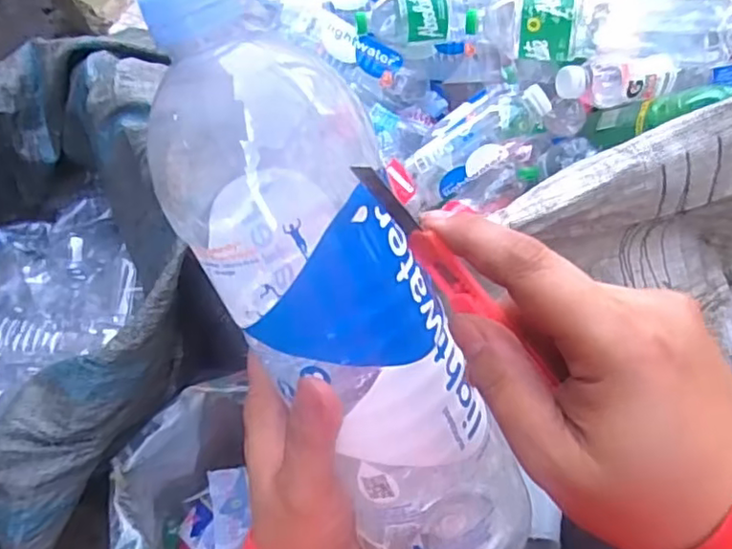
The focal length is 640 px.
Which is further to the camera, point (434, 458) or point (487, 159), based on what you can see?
point (487, 159)

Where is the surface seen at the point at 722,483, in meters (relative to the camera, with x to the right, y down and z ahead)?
(0.098, 0.057, 0.175)

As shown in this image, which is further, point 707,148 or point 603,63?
point 603,63

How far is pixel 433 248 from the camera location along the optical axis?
0.203 m

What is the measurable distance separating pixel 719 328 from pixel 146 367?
656 millimetres

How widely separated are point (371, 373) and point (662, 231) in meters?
0.565

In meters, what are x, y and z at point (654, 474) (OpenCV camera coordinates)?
(0.078, 0.054, 0.172)

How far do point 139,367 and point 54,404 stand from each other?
0.288 feet

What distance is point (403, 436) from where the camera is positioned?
0.256 metres

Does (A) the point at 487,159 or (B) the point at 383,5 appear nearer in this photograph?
(A) the point at 487,159

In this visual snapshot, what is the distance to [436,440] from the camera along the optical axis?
10.19 inches

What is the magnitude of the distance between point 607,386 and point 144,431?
25.01 inches

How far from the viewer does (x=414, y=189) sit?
0.807 meters

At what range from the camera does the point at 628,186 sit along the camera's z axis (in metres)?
0.519

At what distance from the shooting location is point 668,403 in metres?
0.170

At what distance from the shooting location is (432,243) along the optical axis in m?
0.202

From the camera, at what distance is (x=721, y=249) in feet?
2.349

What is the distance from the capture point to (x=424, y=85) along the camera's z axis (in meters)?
0.926

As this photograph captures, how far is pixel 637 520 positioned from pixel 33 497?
0.582 meters

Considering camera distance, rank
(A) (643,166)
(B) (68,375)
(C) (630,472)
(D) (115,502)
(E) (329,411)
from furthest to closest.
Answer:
(D) (115,502)
(B) (68,375)
(A) (643,166)
(E) (329,411)
(C) (630,472)

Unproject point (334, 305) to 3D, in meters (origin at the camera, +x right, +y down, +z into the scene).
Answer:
(-0.012, 0.011, 0.238)

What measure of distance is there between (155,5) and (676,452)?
20.5 cm

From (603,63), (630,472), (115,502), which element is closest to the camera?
(630,472)
